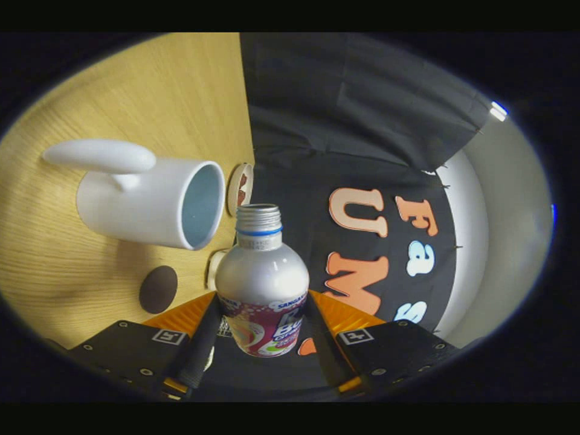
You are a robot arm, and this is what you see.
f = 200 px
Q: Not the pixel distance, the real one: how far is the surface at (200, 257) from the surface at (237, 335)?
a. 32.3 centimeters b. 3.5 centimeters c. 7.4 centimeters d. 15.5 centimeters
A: a.
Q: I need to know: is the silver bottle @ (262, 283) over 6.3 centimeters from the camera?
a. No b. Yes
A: b.
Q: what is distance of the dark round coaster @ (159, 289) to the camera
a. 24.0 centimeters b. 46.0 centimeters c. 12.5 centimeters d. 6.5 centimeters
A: a.
